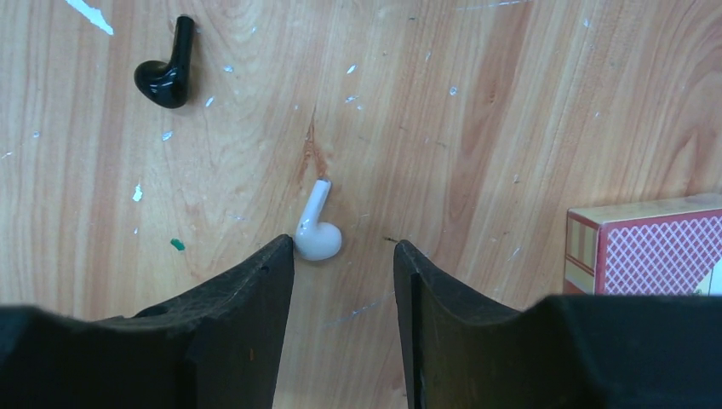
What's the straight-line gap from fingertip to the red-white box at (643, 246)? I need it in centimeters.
Looks like 11.7 cm.
